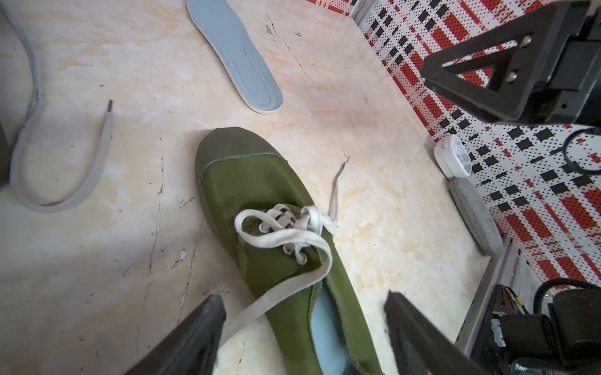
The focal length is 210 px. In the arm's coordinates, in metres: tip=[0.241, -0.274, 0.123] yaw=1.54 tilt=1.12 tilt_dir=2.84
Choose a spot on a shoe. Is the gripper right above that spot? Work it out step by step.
Shoe: pixel (268, 223)
Spot straight below the gripper: (259, 313)
Error right in the image ~ -0.004 m
Error up in the image ~ 0.055 m
Image right, in the arm's axes = (cos(yaw), sin(yaw)) = (cos(1.54), sin(1.54)) = (0.031, 1.000)
Image up, in the arm's axes = (-sin(yaw), cos(yaw)) = (-1.000, 0.031)
Move = error right * image right + error up * image up = -0.004 * (0.031, 1.000) + 0.055 * (-1.000, 0.031) = (-0.055, -0.002) m
Goal = tip + move = (0.241, -0.274) + (-0.055, -0.002) = (0.186, -0.276) m
Length of the move = sqrt((-0.055)**2 + (-0.002)**2) = 0.055 m
Lined up (within 0.02 m)? 0.055 >= 0.02, so no
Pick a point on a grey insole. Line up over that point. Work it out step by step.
Grey insole: pixel (326, 328)
Spot straight below the gripper: (259, 313)
Error right in the image ~ 0.061 m
Error up in the image ~ -0.007 m
Image right, in the arm's axes = (cos(yaw), sin(yaw)) = (cos(1.54), sin(1.54)) = (0.031, 1.000)
Image up, in the arm's axes = (-sin(yaw), cos(yaw)) = (-1.000, 0.031)
Move = error right * image right + error up * image up = 0.061 * (0.031, 1.000) + (-0.007) * (-1.000, 0.031) = (0.009, 0.061) m
Goal = tip + move = (0.241, -0.274) + (0.009, 0.061) = (0.250, -0.213) m
Length of the move = sqrt(0.009**2 + 0.061**2) = 0.062 m
Lined up before moving (within 0.02 m)? 0.062 >= 0.02, so no
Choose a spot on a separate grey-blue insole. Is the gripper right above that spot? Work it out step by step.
Separate grey-blue insole: pixel (218, 22)
Spot straight below the gripper: (259, 313)
Error right in the image ~ -0.095 m
Error up in the image ~ 0.352 m
Image right, in the arm's axes = (cos(yaw), sin(yaw)) = (cos(1.54), sin(1.54)) = (0.031, 1.000)
Image up, in the arm's axes = (-sin(yaw), cos(yaw)) = (-1.000, 0.031)
Move = error right * image right + error up * image up = -0.095 * (0.031, 1.000) + 0.352 * (-1.000, 0.031) = (-0.355, -0.084) m
Goal = tip + move = (0.241, -0.274) + (-0.355, -0.084) = (-0.114, -0.358) m
Length of the move = sqrt((-0.355)**2 + (-0.084)**2) = 0.365 m
Lined up (within 0.02 m)? 0.365 >= 0.02, so no
